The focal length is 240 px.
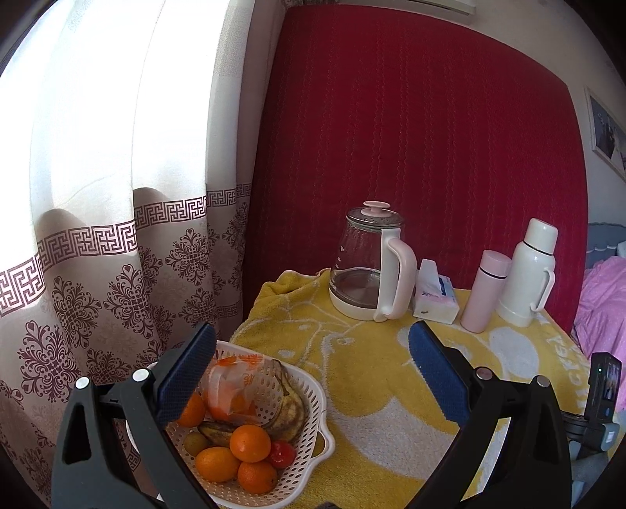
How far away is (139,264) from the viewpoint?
0.340 meters

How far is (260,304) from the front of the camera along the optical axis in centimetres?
43.8

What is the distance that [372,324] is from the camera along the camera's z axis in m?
0.423

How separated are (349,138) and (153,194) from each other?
0.701 m

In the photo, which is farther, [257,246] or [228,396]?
[257,246]

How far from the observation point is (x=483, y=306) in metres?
0.372

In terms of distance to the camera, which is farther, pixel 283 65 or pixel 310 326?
pixel 283 65

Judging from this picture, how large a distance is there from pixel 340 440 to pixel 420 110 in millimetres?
1038

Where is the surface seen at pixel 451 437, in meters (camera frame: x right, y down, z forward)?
(0.175, 0.225, 0.196)

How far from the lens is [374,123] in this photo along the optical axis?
801 mm

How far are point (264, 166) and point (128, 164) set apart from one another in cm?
67.6

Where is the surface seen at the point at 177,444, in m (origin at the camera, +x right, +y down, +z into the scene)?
(-0.139, 0.197, 0.165)

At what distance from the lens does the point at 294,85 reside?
2.720 feet

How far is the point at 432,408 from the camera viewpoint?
244mm

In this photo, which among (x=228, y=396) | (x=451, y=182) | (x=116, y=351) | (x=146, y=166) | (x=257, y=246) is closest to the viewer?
(x=228, y=396)

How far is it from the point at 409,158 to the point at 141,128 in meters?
0.858

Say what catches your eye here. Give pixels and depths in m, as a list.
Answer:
- white basket [309,396]: 0.225 m
- bagged fruit [235,388]: 0.203 m

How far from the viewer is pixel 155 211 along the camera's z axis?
1.525 feet
